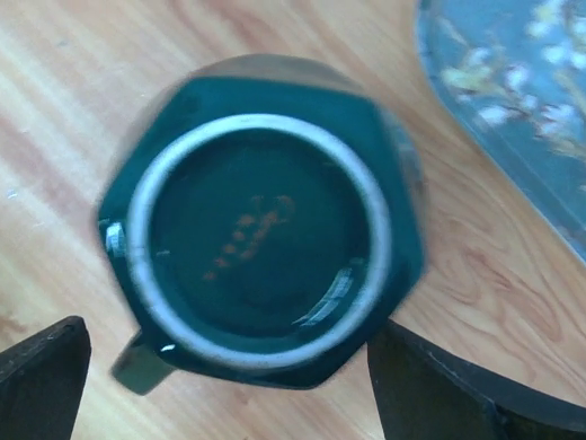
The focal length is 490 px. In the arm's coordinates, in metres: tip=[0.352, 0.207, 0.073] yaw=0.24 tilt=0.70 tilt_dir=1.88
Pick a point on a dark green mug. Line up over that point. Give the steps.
Dark green mug: pixel (263, 205)
Going straight down, the gripper lands at: (224, 286)
Error right in the image ≈ 0.016 m
Error up in the image ≈ 0.039 m
Image right, in the arm's axes = (cos(yaw), sin(yaw)) = (cos(0.24), sin(0.24)) = (0.971, 0.238)
Image up, in the arm's axes = (-sin(yaw), cos(yaw)) = (-0.238, 0.971)
Move = error right × image right + error up × image up = 0.016 × (0.971, 0.238) + 0.039 × (-0.238, 0.971) = (0.006, 0.042) m
Goal = tip + move = (0.352, 0.207) + (0.006, 0.042) = (0.358, 0.249) m
Distance to move = √(0.006² + 0.042²) = 0.042 m
Lined up before the move (within 0.02 m)? 0.042 ≥ 0.02, so no
